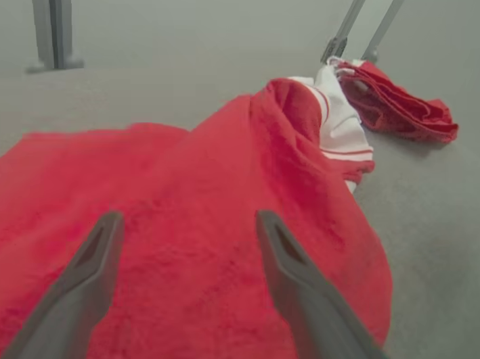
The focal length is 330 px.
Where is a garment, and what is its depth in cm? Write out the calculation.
Pixel: (395, 113)
Opposite edges: (375, 130), (399, 87)
Apparent span = √((399 - 375)² + (130 - 87)²) = 49 px
Actual span ≈ 5.5 cm
Depth = focal length · actual span / apparent span = 330 · 5.5 / 49 = 37.0 cm
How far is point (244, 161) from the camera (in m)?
0.228
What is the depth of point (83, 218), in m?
0.184
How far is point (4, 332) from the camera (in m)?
0.139
